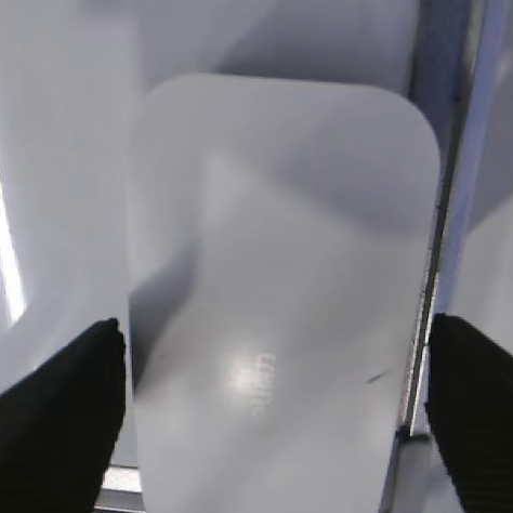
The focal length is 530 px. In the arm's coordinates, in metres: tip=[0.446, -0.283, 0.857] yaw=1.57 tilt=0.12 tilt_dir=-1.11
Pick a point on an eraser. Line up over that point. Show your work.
Eraser: pixel (276, 304)
Spot straight below the gripper: (273, 350)
Gap right in the image ≈ 0.001 m
Gap up in the image ≈ 0.017 m
Image right, in the arm's axes = (cos(yaw), sin(yaw)) = (cos(1.57), sin(1.57)) = (0.001, 1.000)
Image up, in the arm's axes = (-sin(yaw), cos(yaw)) = (-1.000, 0.001)
Move = gap right · image right + gap up · image up = 0.001 · (0.001, 1.000) + 0.017 · (-1.000, 0.001) = (-0.017, 0.001) m
Target = tip + move = (0.446, -0.283) + (-0.017, 0.001) = (0.429, -0.282) m
Distance to move = √((-0.017)² + 0.001²) = 0.017 m
Already lined up (within 0.02 m)? 0.017 < 0.02, so yes
